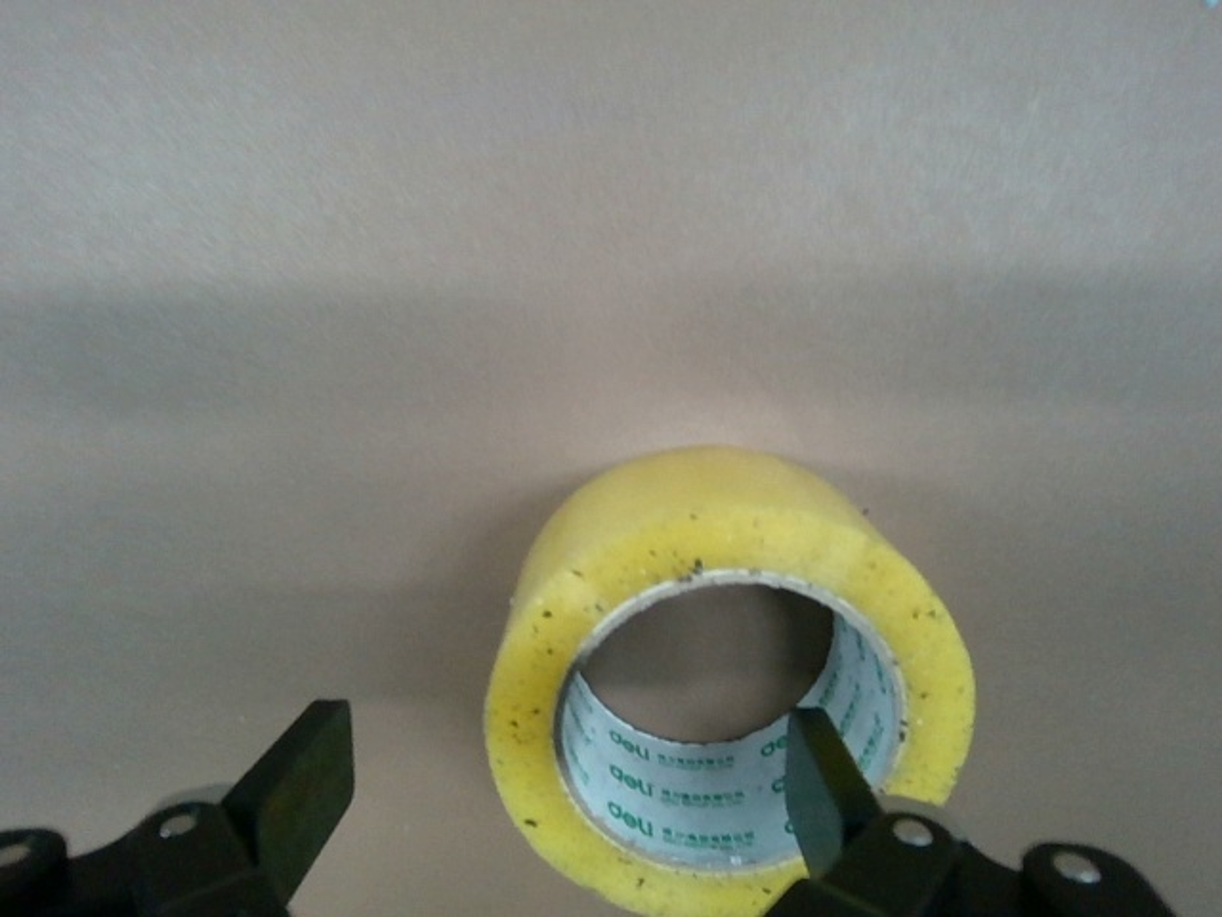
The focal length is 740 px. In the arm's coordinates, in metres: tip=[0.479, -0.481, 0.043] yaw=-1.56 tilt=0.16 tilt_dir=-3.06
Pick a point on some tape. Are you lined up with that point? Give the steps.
Tape: pixel (726, 669)
Spot straight below the gripper: (570, 746)
Error right in the picture ≈ 0.042 m
Error up in the picture ≈ -0.008 m (measured in the arm's xy plane; from this camera angle, the point appears above the landing spot)
Picture right, in the arm's axes = (cos(yaw), sin(yaw)) = (cos(-1.56), sin(-1.56)) = (0.011, -1.000)
Picture up, in the arm's axes = (-sin(yaw), cos(yaw)) = (1.000, 0.011)
Move = error right * picture right + error up * picture up = 0.042 * (0.011, -1.000) + (-0.008) * (1.000, 0.011) = (-0.008, -0.042) m
Target = tip + move = (0.479, -0.481) + (-0.008, -0.042) = (0.471, -0.523) m
Distance to move = sqrt((-0.008)^2 + (-0.042)^2) = 0.043 m
Lined up (within 0.02 m)? 0.043 >= 0.02, so no
